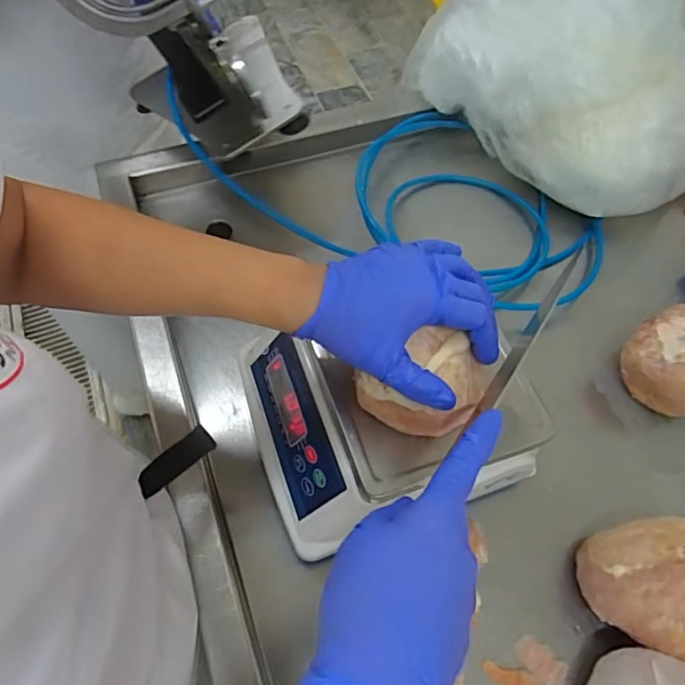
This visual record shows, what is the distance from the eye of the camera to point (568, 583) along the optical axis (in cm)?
53.6

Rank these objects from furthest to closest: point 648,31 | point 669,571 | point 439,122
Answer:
point 439,122 → point 648,31 → point 669,571

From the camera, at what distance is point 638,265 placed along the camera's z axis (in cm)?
79.8

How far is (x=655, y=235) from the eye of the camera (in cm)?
79.1

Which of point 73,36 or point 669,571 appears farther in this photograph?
point 73,36

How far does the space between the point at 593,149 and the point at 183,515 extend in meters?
0.625

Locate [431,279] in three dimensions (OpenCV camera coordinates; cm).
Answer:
(6.1, -4.3, 36.1)

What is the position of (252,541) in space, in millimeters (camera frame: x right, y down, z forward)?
(-90, 196, 536)

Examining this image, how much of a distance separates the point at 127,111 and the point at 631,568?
31.00 inches

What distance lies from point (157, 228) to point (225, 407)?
0.283 meters

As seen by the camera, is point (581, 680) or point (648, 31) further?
point (648, 31)

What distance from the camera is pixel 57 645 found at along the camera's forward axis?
8.88 inches

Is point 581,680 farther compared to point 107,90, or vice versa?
point 107,90

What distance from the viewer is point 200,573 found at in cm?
46.6

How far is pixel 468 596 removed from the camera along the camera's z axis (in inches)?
10.71

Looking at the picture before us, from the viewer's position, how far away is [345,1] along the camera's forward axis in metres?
2.286

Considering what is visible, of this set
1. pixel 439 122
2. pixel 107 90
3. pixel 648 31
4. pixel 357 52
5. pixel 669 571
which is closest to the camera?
pixel 669 571

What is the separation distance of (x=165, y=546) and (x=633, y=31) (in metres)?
0.721

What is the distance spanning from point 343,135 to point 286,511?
1.721ft

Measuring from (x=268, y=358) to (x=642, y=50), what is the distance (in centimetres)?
56.1

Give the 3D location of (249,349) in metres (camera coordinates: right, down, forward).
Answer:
(-0.099, 0.006, 0.564)

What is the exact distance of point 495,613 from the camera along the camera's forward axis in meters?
0.514

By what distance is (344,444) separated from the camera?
1.448 feet
